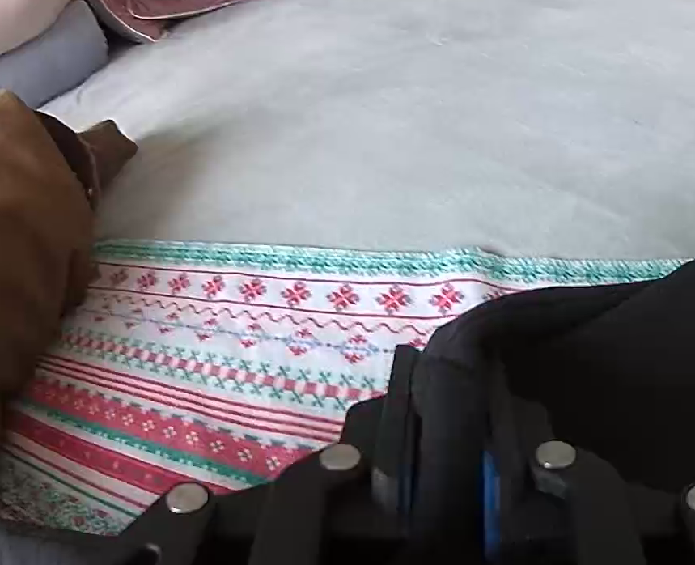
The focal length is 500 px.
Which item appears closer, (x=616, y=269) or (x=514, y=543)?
(x=514, y=543)

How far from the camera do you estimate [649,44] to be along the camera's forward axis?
43.6 centimetres

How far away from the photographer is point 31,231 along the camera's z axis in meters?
0.279

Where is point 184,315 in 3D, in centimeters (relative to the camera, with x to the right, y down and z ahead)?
(-9.9, 2.0, 29.2)

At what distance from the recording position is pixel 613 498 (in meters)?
0.062

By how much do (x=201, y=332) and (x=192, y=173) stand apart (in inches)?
7.57

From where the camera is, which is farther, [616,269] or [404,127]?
[404,127]

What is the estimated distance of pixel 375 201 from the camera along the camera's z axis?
33.5 centimetres

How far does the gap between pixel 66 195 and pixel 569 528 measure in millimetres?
354

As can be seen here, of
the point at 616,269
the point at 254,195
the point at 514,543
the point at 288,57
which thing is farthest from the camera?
the point at 288,57

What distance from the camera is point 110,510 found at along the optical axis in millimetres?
207

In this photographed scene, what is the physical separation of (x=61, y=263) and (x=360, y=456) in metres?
0.300

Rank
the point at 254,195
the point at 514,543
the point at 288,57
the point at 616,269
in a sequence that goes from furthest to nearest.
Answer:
1. the point at 288,57
2. the point at 254,195
3. the point at 616,269
4. the point at 514,543

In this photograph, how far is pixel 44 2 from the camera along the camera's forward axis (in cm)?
59.1

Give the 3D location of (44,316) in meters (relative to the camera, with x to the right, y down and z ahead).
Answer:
(-0.206, 0.026, 0.292)

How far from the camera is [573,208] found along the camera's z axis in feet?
0.940

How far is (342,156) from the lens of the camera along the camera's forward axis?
0.385 metres

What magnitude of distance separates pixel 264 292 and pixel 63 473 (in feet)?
0.526

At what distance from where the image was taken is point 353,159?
380 millimetres

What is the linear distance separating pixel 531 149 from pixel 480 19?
31.3cm

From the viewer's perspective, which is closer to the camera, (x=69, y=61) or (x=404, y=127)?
(x=404, y=127)

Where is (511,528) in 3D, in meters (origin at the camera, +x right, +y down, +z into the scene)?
(0.023, 0.037, 0.065)

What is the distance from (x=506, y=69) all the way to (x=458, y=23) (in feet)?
0.530
